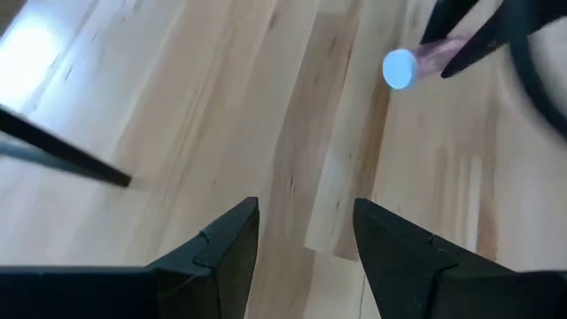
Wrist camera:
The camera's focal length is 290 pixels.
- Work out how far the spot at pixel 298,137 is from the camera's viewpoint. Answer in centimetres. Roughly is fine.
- 25cm
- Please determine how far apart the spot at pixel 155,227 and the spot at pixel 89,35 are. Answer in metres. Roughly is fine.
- 0.21m
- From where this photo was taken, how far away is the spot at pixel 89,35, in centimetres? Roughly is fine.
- 28cm
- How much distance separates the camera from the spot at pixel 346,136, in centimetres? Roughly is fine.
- 25cm
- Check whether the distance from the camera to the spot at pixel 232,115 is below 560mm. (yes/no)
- yes
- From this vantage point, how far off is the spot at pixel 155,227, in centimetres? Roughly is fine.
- 23cm
